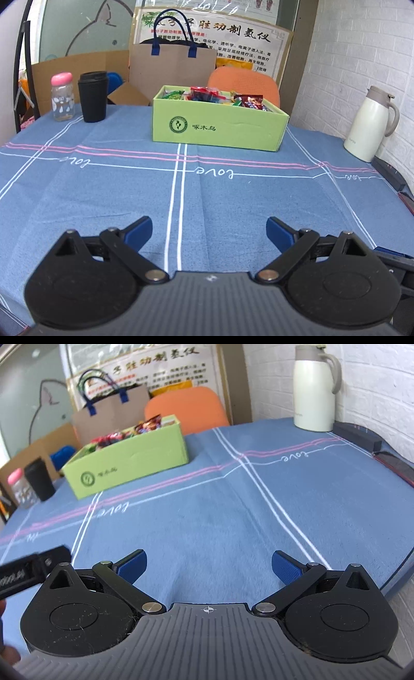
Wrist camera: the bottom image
Question: Could you tell me how far apart the dark flat bar at [357, 434] and the light-green cardboard box at [124, 463] really are? I need it in millimeters. Just the number.
Answer: 557

Question: How far is the dark flat bar at [357, 434] from me, looking through this camera? I need it in millimeters. Just the number.
Answer: 361

Question: Looking at this photo, what's the depth of the white thermos jug at [315, 388]? I need it in millimeters. Just the number.
Answer: 389

Question: Which is nearest the camera out of pixel [159, 565] and the light-green cardboard box at [124, 463]?
Answer: pixel [159, 565]

Question: What's the distance from my viewpoint to pixel [240, 447]? I need it in millimeters. Just the number.
Answer: 427

Question: For this image, is the camera closer to pixel [148, 409] or not, when compared with pixel [62, 513]? True or false?
Answer: false

Question: Hey, which is nearer the camera, pixel [184, 463] or pixel [181, 592]?
Answer: pixel [181, 592]

Question: Work out how far pixel [148, 409] is from the white thermos jug at [315, 388]. I need it in millimeters. Just the number.
Answer: 668

